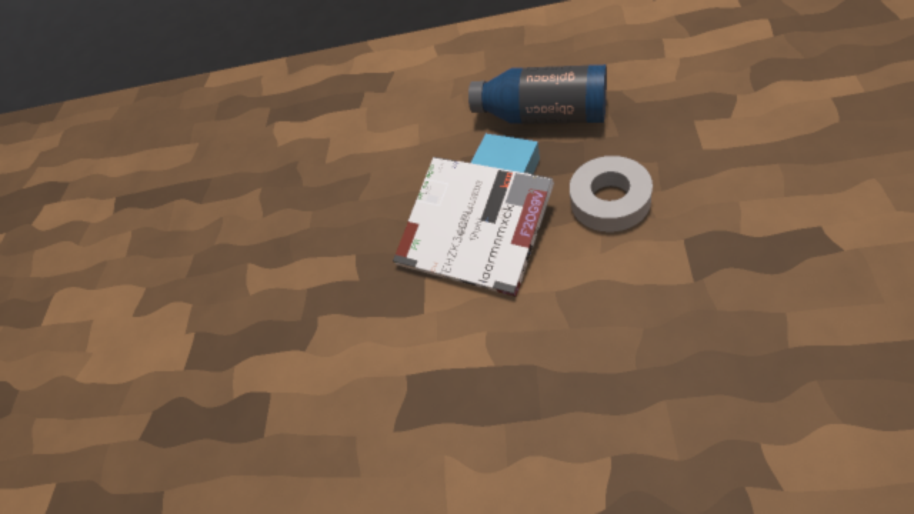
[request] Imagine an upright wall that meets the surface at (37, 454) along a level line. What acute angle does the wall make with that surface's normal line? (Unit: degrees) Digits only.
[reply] 0
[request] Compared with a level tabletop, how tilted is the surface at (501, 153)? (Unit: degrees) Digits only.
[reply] 0
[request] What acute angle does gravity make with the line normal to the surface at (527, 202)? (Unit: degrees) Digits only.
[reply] 14
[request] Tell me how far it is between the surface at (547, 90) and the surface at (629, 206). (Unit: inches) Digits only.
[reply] 5.3
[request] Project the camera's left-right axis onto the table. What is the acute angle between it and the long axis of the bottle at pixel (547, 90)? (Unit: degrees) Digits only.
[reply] 12
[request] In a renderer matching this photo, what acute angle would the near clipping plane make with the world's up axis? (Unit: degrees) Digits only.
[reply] 54
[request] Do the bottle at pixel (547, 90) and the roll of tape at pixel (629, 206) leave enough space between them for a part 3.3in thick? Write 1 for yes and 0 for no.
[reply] 0
